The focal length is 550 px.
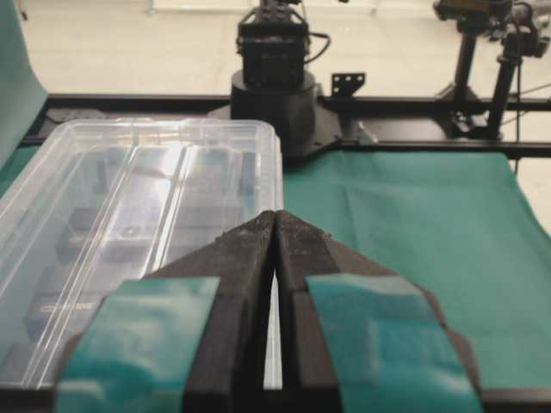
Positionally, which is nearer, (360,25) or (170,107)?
(170,107)

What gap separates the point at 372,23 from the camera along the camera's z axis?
3992mm

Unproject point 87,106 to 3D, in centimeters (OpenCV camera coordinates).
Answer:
(-28.2, -15.3, 86.5)

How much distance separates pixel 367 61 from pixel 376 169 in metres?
2.655

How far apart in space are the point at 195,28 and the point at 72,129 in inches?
141.03

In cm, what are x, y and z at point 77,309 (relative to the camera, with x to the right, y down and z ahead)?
(-12.8, 7.2, 37.0)

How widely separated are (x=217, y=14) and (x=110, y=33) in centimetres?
83.9

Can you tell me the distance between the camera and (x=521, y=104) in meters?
0.876

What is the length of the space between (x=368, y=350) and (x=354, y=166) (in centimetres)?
71.6

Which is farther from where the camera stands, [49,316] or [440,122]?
[440,122]

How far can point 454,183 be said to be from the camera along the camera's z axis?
29.55 inches

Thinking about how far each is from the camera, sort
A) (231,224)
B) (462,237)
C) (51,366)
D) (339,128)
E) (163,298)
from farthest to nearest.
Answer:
(339,128) → (462,237) → (231,224) → (51,366) → (163,298)

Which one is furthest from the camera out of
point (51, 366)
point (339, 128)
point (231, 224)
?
point (339, 128)

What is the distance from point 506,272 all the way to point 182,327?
23.05 inches

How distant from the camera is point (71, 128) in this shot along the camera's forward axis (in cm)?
45.6

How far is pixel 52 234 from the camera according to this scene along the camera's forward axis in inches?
17.19

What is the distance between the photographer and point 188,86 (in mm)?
2925

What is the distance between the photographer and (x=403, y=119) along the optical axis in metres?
0.875

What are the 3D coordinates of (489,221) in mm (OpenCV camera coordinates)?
(276, 23, 677)

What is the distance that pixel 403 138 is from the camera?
0.818m

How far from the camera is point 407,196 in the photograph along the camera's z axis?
724 mm

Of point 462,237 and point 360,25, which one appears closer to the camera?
point 462,237

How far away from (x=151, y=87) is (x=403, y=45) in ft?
5.527
